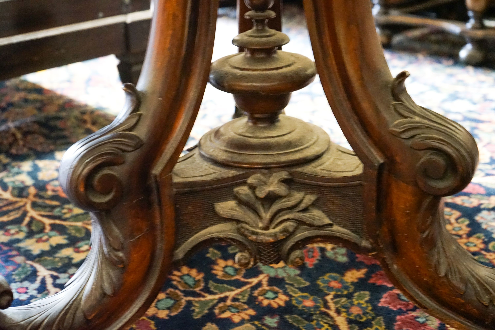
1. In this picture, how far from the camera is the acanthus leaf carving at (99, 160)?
784 mm
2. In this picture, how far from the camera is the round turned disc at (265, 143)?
904 mm
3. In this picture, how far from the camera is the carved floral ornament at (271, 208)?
875 mm
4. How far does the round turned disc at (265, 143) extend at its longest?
161 mm
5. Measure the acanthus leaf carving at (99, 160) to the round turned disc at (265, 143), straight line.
216 mm
